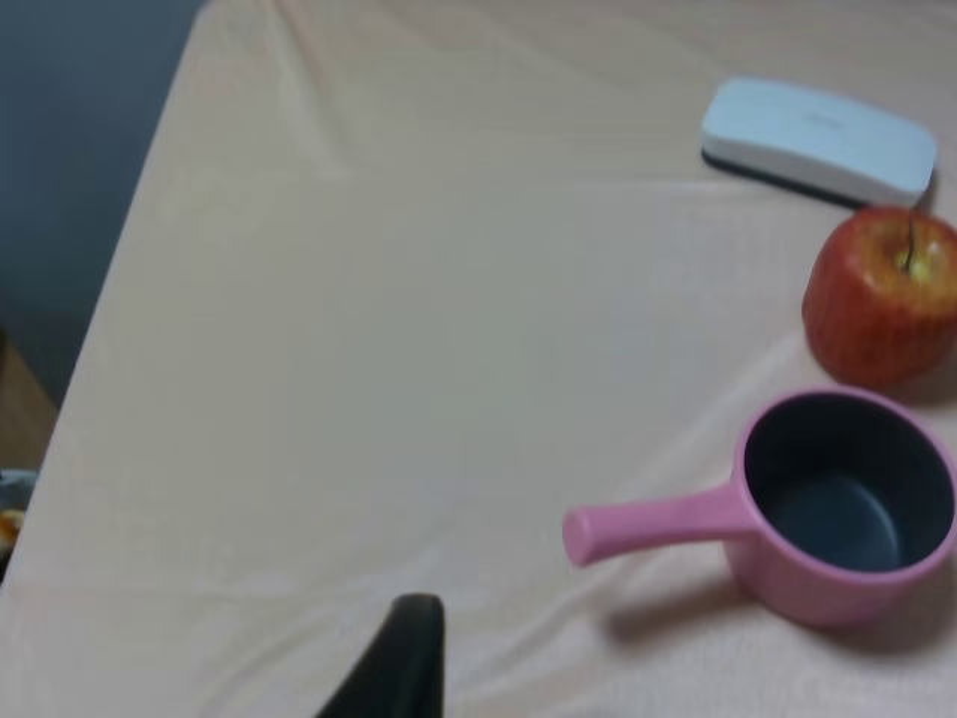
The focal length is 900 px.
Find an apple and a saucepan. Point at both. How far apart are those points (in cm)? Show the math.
Apple: pixel (882, 296), depth ≈ 39.6 cm
Saucepan: pixel (845, 510), depth ≈ 39.6 cm
Gap in the image plane ≈ 9.4 cm
Depth gap = 39.6 - 39.6 = 0.0 cm
Straight-line distance = sqrt(gap in the image plane^2 + depth gap^2) = sqrt(9.4^2 + 0.0^2) = 9.4 cm
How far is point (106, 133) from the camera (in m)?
0.757
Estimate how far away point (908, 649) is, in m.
0.365
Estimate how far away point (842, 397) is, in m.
0.376
